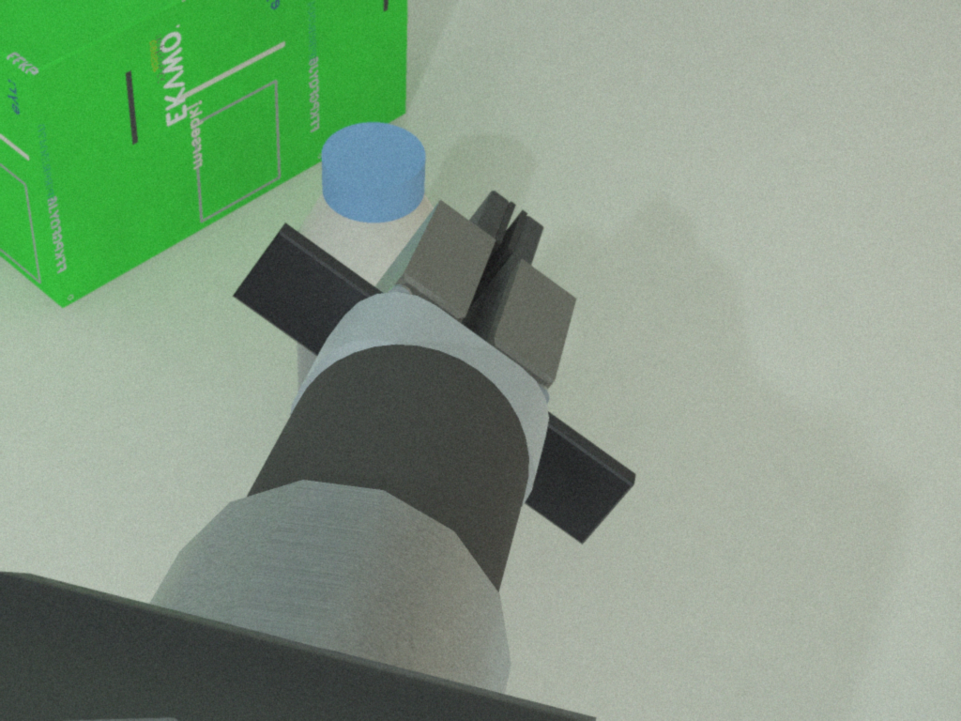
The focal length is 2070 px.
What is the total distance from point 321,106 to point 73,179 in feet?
0.365

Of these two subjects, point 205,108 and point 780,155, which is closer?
point 205,108

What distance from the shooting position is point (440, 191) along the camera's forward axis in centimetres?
76.3

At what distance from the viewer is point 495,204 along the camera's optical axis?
48.9 cm

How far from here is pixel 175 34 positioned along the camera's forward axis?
0.677 meters

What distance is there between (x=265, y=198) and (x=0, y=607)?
0.511m

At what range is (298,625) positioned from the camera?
275mm

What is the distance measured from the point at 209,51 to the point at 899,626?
29.3 cm

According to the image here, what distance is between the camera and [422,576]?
298mm

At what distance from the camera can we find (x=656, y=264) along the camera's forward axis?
0.740 m

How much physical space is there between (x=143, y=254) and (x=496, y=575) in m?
0.410

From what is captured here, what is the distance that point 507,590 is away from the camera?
0.631m

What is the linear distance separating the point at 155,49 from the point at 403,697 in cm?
46.0

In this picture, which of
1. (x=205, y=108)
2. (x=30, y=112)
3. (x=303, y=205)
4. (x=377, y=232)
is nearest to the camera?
(x=377, y=232)

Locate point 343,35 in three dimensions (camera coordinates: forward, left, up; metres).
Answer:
(0.741, 0.049, 0.117)

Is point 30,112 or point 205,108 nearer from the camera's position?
point 30,112

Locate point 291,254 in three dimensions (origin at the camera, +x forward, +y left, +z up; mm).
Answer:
(408, 37, 21)

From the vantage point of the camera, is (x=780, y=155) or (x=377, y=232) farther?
(x=780, y=155)

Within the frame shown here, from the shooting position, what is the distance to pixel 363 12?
0.742m

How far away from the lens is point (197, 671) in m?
0.246

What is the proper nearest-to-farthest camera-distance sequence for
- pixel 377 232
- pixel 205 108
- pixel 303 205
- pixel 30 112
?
pixel 377 232 < pixel 30 112 < pixel 205 108 < pixel 303 205

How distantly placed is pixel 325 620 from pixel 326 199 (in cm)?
33.4

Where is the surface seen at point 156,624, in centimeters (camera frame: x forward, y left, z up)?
(25.6, 4.0, -3.3)
